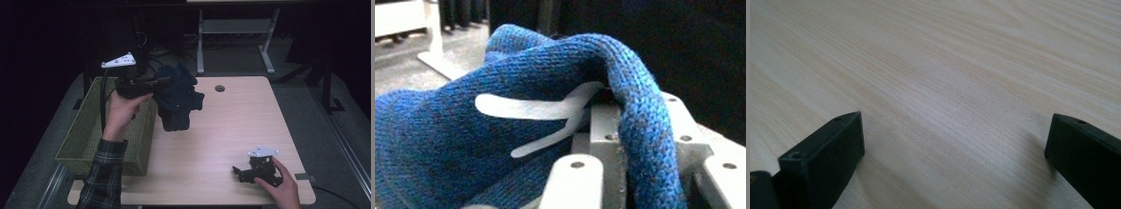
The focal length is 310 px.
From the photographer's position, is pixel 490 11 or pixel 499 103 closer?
pixel 499 103

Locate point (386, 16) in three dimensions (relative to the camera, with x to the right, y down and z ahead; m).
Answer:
(-0.868, -0.450, 1.711)

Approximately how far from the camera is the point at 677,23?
4.272ft

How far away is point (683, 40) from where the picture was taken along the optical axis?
1.310m

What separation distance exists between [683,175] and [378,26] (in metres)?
1.918

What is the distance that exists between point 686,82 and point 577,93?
138.7 cm

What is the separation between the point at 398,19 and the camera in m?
1.762

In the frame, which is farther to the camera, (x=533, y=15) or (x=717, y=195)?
(x=533, y=15)

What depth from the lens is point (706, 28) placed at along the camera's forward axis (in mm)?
1225

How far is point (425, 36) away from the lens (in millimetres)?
2254

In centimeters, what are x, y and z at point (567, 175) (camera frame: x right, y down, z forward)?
(0.2, 1.6, 7.1)

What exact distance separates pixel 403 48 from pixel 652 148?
7.455 ft

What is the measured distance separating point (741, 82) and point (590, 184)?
4.474 ft

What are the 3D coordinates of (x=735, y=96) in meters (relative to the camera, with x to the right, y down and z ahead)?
(0.750, -0.033, 1.240)

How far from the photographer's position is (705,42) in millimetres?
1251

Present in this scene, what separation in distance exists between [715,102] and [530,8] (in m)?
1.049

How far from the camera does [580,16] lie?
164.8 cm

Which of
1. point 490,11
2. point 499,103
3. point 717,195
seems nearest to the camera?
point 717,195

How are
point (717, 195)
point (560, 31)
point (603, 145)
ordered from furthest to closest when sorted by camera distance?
point (560, 31)
point (603, 145)
point (717, 195)

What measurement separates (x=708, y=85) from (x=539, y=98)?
1.369 metres

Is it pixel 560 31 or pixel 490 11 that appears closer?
pixel 490 11

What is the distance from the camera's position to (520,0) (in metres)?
1.632

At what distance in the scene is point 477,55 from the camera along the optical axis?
215.5 cm
